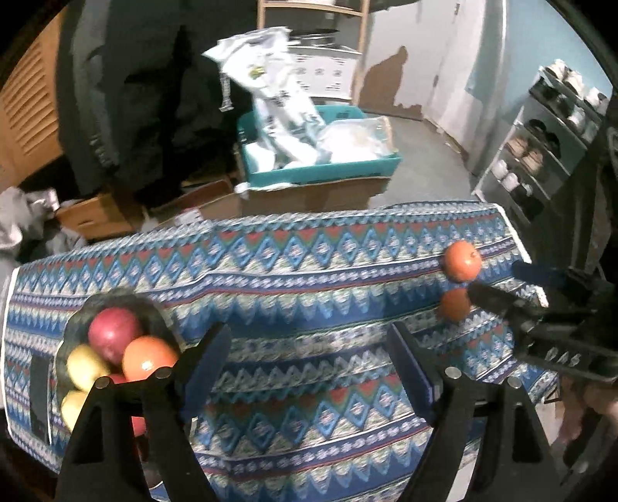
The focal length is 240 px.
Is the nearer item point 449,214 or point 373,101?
point 449,214

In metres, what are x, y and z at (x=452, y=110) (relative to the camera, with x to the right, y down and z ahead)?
(1.058, -1.091, 1.223)

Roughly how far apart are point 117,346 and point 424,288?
407 millimetres

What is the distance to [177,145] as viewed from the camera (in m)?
0.480

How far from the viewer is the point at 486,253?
358 millimetres

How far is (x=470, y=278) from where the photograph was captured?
299 millimetres

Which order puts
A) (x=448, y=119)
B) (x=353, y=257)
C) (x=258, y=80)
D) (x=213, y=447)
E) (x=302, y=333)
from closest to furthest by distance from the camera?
(x=213, y=447), (x=302, y=333), (x=353, y=257), (x=258, y=80), (x=448, y=119)

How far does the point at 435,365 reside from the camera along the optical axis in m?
0.074

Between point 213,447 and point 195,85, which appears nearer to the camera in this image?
point 213,447

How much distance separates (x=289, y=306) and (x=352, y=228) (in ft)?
0.460

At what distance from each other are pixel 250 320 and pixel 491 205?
52.5cm

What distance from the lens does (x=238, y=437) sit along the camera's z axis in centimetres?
17.6

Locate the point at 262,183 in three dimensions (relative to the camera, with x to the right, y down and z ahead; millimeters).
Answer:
(-87, -150, 439)

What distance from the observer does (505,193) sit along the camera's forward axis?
0.853m

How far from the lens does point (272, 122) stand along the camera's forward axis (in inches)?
17.54

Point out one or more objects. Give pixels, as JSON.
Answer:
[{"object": "dark glass bowl", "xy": [116, 299]}, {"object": "dark flat rectangle", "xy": [39, 390]}]

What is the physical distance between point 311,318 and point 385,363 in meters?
0.108

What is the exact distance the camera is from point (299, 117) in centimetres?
44.1
